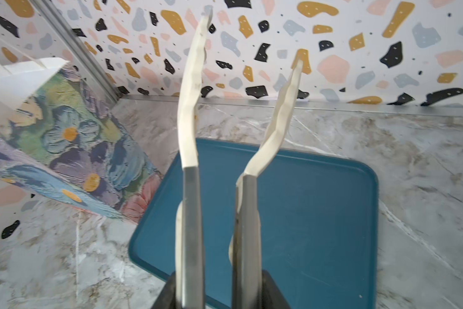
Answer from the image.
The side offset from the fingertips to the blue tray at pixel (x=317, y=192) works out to 16.5 cm to the right.
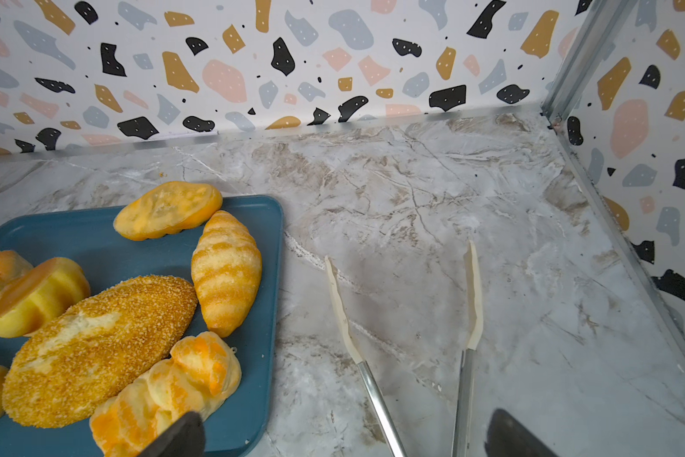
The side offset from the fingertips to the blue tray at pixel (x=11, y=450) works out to 29.6 cm to the left.
